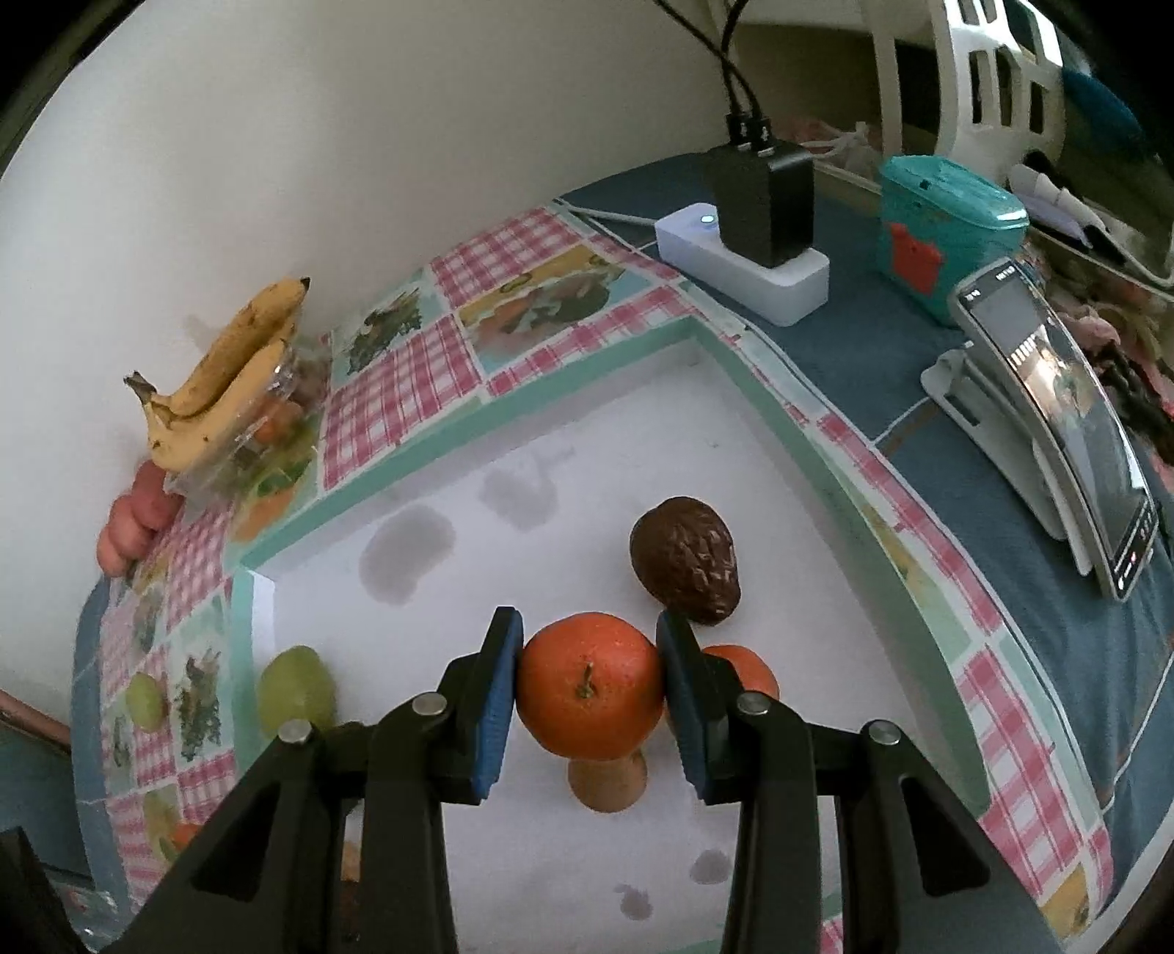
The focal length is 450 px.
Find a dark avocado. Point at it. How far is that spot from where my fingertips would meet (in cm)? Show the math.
Where the fingertips would meet: pixel (588, 628), depth ≈ 12.9 cm
Dark avocado: pixel (687, 558), depth ≈ 14.3 cm
Forward = object depth - fingertip depth = 14.3 - 12.9 = 1.4 cm
Right of the fingertips ≈ 3.2 cm
Down from the fingertips ≈ -1.9 cm
Distance = sqrt(forward^2 + right^2 + down^2) = sqrt(1.4^2 + 3.2^2 + (-1.9)^2) = 4.0 cm
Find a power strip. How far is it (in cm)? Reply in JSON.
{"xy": [742, 261], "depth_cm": 21.6}
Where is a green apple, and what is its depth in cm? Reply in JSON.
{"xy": [296, 687], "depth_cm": 16.2}
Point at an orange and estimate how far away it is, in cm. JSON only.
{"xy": [591, 687], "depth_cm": 9.5}
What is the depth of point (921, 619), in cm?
11.0
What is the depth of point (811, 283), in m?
0.206
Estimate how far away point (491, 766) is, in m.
0.074
